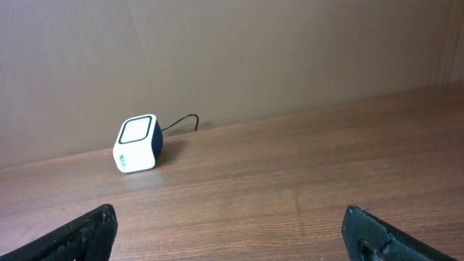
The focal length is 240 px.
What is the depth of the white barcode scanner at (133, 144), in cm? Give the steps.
True span ~ 11.0 cm
Edge pixels: (113, 148), (162, 139)
Apparent span = sqrt((162 - 113)**2 + (148 - 139)**2) = 50 px
Depth = focal length * true span / apparent span = 240 * 11.0 / 50 = 52.8 cm
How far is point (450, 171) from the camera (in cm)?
32.9
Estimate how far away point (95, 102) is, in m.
0.64
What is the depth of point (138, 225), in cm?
36.8
